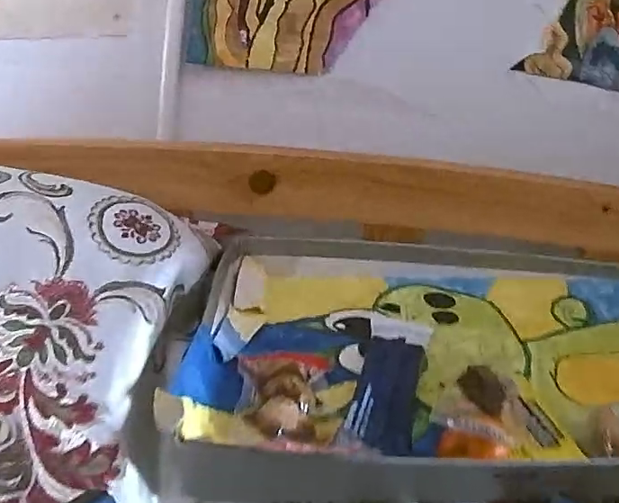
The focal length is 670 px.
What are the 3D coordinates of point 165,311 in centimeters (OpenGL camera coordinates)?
(-9.1, -3.7, -41.2)

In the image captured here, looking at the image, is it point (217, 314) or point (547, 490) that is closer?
point (547, 490)

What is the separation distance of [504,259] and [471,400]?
214mm

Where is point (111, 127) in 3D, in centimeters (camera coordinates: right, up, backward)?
(-18.1, 11.7, -58.8)

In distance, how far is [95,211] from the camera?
1.441 feet

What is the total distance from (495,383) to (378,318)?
131mm

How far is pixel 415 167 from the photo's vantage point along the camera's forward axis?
529mm

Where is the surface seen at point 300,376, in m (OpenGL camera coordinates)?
(-0.006, -0.072, -0.381)

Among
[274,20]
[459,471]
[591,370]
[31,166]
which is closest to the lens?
[459,471]

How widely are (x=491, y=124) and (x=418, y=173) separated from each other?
0.111 meters

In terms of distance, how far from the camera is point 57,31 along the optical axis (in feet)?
1.863

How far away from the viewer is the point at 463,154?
1.948ft

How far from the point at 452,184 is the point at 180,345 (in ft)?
0.842

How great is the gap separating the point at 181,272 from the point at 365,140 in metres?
0.229

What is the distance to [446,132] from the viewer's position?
1.936ft

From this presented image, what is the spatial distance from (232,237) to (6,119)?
0.862 feet

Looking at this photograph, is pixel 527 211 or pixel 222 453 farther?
pixel 527 211

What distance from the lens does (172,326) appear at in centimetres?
41.0

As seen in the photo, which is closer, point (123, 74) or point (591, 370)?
point (591, 370)

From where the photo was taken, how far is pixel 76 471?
12.09 inches

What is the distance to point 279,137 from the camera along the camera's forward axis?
592mm

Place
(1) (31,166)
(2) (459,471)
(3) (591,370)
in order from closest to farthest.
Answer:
(2) (459,471) < (3) (591,370) < (1) (31,166)

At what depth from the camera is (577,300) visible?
1.707ft
